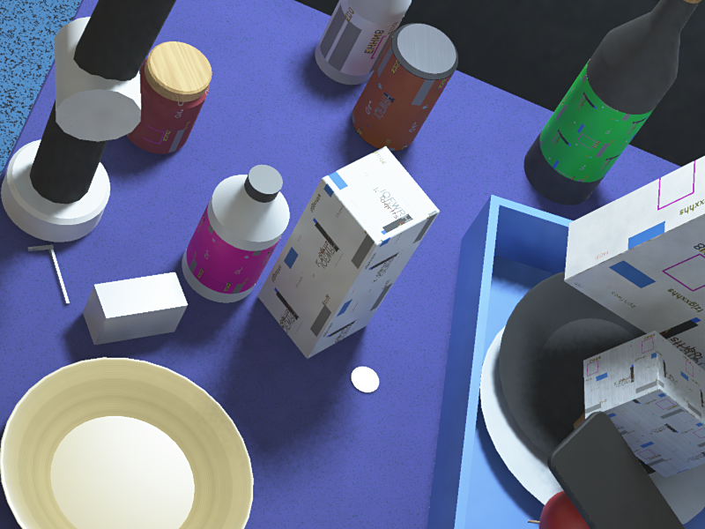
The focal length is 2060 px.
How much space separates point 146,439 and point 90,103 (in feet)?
0.938

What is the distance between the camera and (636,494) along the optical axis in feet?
5.740

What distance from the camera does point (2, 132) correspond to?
285.1 centimetres

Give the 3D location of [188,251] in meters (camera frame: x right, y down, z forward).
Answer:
(-0.145, -0.011, 1.814)

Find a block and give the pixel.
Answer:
(134, 308)

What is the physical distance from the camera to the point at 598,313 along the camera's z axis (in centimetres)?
190.2

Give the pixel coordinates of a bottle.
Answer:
(236, 235)

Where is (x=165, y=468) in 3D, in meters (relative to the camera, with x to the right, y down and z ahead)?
(-0.155, 0.169, 1.708)

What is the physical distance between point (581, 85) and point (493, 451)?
0.357 m

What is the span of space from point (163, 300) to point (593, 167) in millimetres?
467

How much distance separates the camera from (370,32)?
6.393 feet

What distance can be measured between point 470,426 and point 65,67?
452 mm

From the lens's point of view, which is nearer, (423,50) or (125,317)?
(125,317)

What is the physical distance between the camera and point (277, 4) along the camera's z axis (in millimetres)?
2040

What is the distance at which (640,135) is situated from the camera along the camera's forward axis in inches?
90.42

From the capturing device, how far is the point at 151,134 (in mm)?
1860

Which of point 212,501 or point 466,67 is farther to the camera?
point 466,67

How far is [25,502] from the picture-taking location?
163.4 cm
